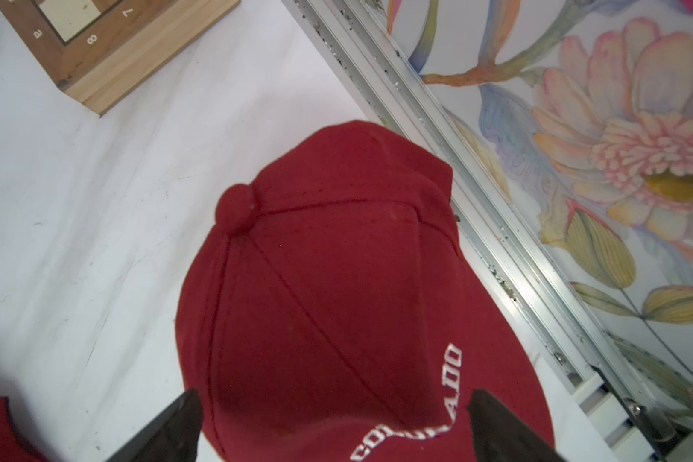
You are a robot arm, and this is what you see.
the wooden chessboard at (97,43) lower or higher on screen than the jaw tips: Higher.
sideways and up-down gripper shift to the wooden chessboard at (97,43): Left 0.138m and up 0.111m.
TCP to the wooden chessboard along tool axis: 0.131m.
